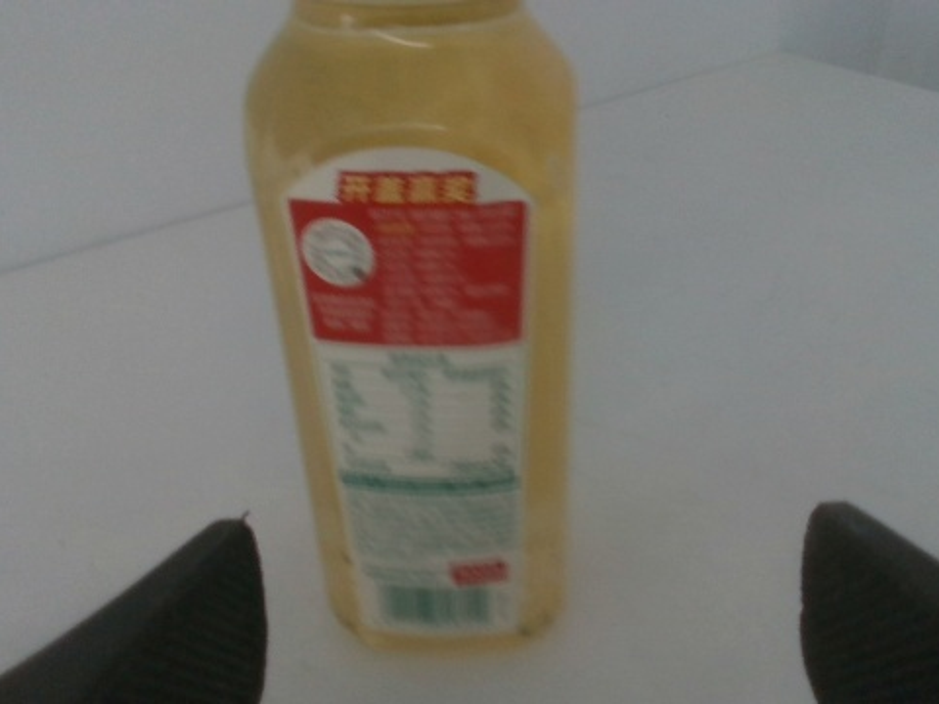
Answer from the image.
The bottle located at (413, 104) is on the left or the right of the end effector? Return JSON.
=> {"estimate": "left"}
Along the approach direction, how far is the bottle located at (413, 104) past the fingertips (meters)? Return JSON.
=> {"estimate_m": 0.049}
